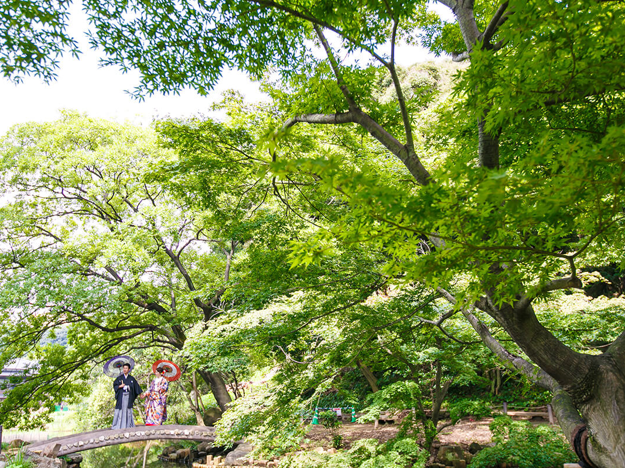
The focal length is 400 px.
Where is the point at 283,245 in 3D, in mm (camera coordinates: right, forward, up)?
(-348, 4821, -144)

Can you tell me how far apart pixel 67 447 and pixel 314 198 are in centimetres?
806

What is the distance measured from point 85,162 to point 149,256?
116 inches

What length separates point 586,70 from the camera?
186 centimetres

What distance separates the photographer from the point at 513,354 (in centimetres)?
444

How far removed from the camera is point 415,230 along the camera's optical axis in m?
1.74

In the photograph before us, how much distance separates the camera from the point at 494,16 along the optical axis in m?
2.50

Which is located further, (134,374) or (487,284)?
(134,374)

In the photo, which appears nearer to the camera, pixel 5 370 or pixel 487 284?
pixel 487 284

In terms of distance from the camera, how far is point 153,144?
31.9ft

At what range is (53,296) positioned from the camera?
730 centimetres

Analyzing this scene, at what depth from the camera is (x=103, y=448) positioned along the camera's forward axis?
15080mm

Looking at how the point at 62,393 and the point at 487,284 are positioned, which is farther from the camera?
the point at 62,393

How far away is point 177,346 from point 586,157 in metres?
10.4

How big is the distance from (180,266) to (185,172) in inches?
242

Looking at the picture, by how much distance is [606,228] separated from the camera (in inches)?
81.4

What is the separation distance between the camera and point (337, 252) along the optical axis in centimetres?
486

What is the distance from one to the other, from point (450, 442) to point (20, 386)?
29.5 feet

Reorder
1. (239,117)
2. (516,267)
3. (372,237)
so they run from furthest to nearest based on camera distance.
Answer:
(239,117) > (516,267) > (372,237)

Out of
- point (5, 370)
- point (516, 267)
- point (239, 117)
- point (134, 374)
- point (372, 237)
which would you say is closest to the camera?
point (372, 237)

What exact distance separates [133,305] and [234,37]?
7.09 m

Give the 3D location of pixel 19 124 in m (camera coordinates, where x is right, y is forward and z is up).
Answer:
(-7.15, 9.61, 2.67)

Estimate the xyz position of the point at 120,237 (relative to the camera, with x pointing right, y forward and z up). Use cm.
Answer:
(-401, 827, -7)
